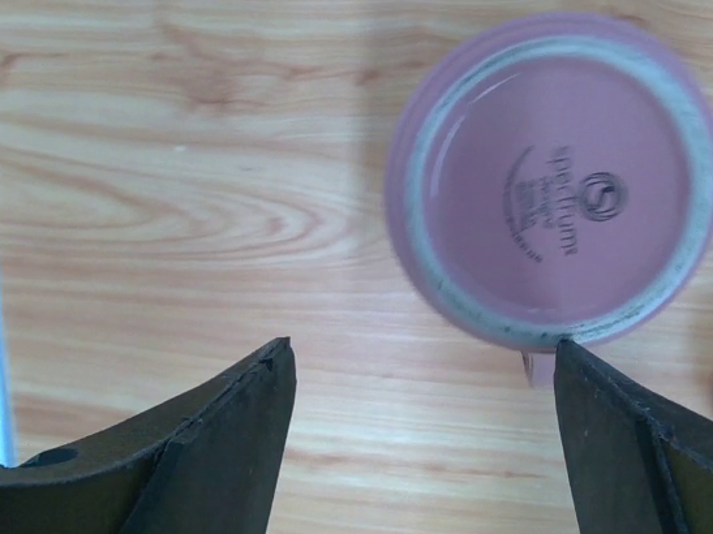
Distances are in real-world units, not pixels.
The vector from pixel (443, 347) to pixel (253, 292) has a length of 9.5 centimetres.
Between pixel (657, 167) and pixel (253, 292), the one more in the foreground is pixel (657, 167).
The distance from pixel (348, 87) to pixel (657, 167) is 15.0 centimetres.
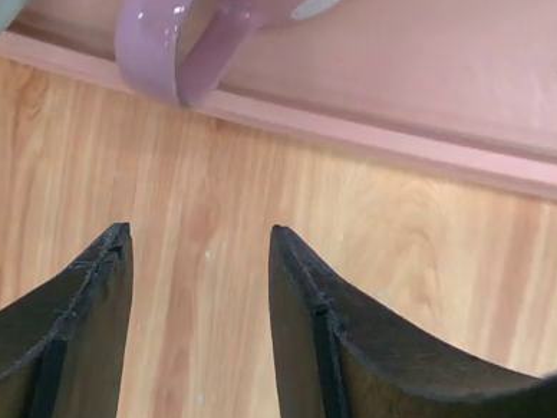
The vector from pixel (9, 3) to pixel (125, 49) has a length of 8.3 centimetres.
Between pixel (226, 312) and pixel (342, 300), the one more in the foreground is pixel (342, 300).
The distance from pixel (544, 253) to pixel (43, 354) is 24.5 centimetres.
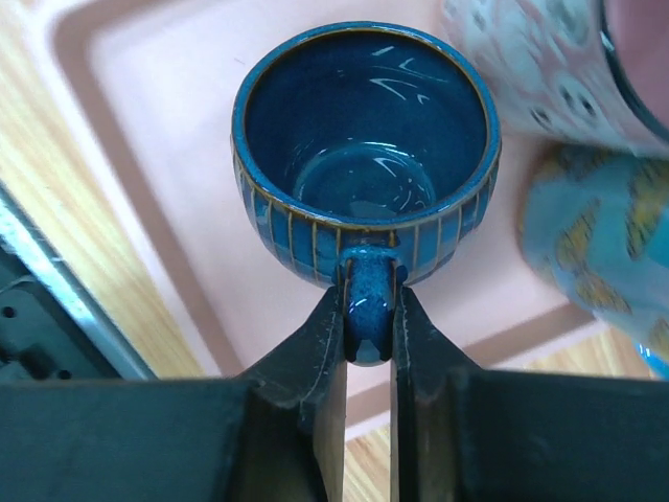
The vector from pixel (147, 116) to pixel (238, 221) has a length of 5.8 centimetres.
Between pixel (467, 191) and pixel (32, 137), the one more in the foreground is pixel (467, 191).
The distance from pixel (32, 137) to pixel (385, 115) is 16.2 centimetres.
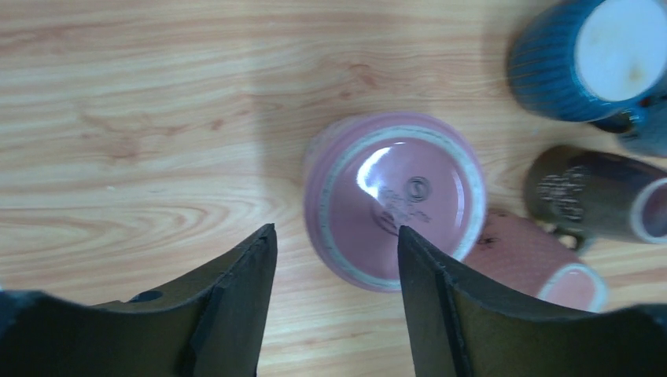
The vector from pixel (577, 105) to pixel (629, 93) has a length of 2.9 centimetres.
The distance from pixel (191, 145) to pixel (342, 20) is 14.2 centimetres.
